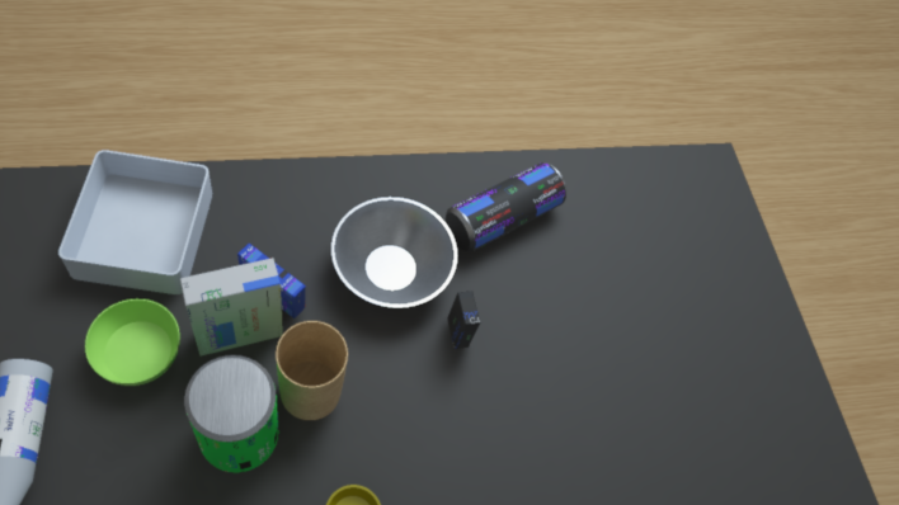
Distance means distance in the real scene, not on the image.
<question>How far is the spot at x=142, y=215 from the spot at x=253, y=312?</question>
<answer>21 cm.</answer>
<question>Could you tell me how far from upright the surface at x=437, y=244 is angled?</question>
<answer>43°.</answer>
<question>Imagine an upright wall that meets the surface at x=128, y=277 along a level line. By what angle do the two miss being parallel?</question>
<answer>0°.</answer>
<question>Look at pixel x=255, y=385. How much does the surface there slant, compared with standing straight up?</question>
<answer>90°.</answer>
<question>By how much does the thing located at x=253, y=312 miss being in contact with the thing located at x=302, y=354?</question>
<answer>3 cm.</answer>
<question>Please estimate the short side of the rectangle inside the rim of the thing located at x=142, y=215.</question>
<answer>12 cm.</answer>
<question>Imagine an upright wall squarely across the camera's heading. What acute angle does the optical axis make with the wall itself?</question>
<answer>31°.</answer>
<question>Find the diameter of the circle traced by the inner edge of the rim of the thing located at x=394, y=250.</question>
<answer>13 cm.</answer>
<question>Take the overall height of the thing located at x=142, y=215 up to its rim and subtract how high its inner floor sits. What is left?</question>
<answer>4 cm.</answer>
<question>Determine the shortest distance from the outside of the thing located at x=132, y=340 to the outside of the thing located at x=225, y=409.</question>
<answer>5 cm.</answer>
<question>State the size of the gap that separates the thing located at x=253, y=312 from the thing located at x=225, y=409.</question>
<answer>5 cm.</answer>
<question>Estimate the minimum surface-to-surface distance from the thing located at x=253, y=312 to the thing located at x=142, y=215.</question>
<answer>5 cm.</answer>
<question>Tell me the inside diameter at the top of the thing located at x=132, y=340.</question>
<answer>8 cm.</answer>
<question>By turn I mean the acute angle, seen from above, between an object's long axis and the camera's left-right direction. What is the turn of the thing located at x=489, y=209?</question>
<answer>35°.</answer>
